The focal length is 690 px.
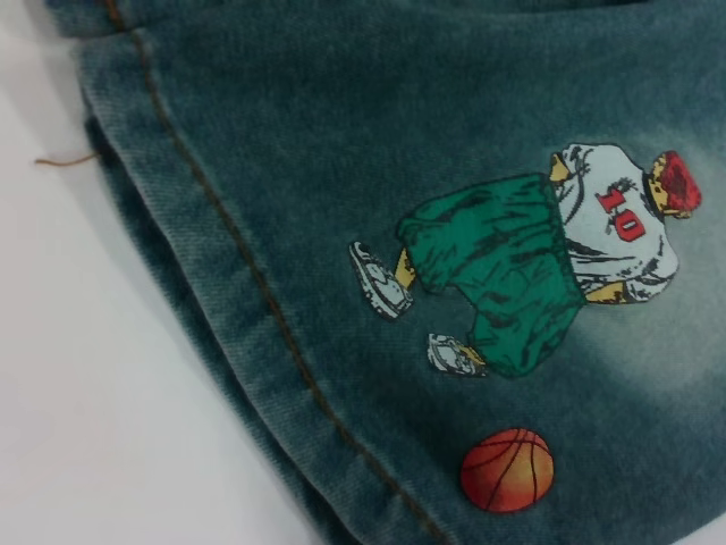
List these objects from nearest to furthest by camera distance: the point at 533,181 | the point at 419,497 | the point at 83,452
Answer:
1. the point at 83,452
2. the point at 419,497
3. the point at 533,181

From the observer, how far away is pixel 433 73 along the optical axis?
7.98 inches

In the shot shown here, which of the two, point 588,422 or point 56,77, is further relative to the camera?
point 588,422

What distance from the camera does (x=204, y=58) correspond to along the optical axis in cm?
16.8

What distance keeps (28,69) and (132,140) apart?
1.03 inches

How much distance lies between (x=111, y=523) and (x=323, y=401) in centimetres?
5.4

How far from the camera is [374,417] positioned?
0.178 m

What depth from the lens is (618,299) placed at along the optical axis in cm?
22.9

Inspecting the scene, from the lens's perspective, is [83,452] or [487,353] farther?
[487,353]

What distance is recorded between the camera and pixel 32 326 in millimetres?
147

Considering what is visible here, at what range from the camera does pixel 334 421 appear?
0.566ft

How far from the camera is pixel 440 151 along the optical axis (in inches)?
8.01

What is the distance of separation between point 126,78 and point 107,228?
1.37 inches

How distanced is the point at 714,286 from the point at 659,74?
3.18 inches

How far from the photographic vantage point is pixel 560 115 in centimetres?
23.2

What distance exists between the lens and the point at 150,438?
0.155 m

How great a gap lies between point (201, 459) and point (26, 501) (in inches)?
1.43

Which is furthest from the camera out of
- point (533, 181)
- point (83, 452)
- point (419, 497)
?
point (533, 181)

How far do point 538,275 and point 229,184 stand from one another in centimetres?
10.0

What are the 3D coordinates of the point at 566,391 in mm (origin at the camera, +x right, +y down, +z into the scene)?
(65, 35, 212)

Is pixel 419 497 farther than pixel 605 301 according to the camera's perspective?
No

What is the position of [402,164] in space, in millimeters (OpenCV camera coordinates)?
(13, -32, 196)

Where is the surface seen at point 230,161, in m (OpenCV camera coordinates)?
(-0.031, -0.028, 0.171)
